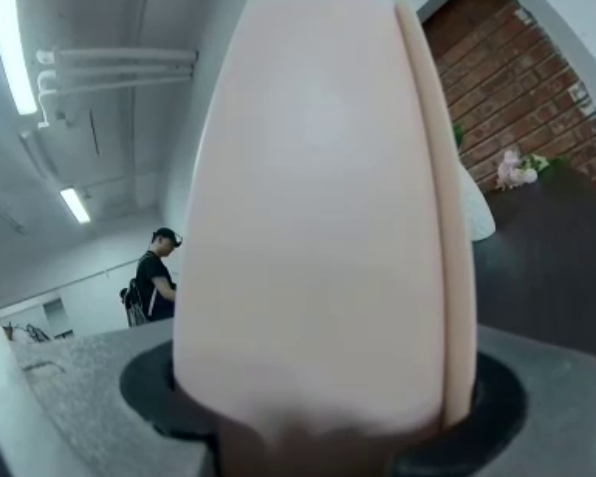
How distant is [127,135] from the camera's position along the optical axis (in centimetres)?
260.3

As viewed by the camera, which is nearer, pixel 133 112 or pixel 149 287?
pixel 149 287

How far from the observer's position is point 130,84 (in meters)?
1.548

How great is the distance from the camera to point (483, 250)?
39.1 cm

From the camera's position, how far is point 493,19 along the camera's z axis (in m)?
0.412

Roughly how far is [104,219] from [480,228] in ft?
19.326

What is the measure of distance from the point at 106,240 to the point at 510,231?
584.8 centimetres

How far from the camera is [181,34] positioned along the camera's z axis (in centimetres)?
157.9

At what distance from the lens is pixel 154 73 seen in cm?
164.7

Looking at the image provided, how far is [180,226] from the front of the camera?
379.0 cm

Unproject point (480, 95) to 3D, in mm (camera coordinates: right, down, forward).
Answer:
(643, -478, 576)

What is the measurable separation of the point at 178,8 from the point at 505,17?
7.656ft

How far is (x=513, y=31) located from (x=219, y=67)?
181.3cm

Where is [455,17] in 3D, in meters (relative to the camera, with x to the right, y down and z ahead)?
(0.566, -0.770, 0.493)

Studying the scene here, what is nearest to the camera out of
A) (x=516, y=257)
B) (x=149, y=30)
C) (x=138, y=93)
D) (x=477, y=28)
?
(x=516, y=257)

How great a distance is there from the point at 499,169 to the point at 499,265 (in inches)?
21.02

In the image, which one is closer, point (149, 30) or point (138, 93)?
point (149, 30)

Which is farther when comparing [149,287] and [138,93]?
[138,93]

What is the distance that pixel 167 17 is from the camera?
4.414ft

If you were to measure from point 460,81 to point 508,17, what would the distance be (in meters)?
0.296

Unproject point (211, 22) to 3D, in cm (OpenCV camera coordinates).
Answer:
(-74.0, -165.1, 131.8)

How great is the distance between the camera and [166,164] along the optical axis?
336.0cm

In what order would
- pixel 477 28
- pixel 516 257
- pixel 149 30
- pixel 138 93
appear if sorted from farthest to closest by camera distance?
pixel 138 93 → pixel 149 30 → pixel 477 28 → pixel 516 257
